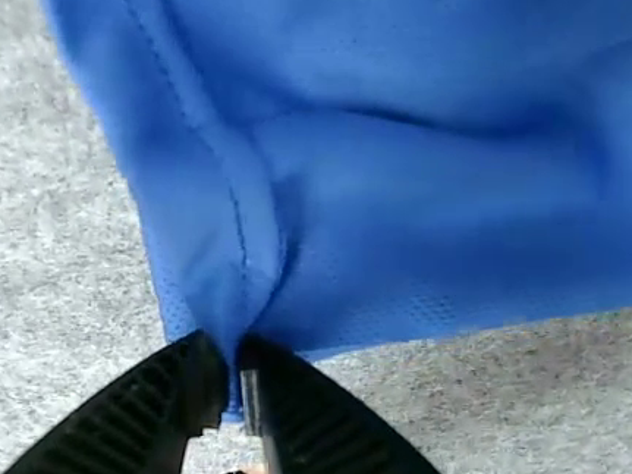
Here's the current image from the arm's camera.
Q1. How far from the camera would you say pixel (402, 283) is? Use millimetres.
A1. About 155 millimetres

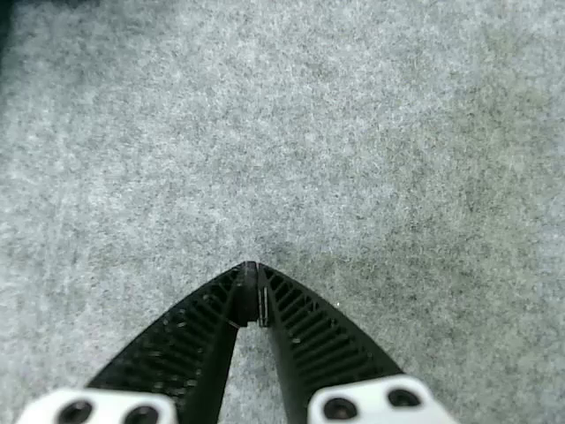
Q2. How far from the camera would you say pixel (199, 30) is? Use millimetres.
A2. About 155 millimetres

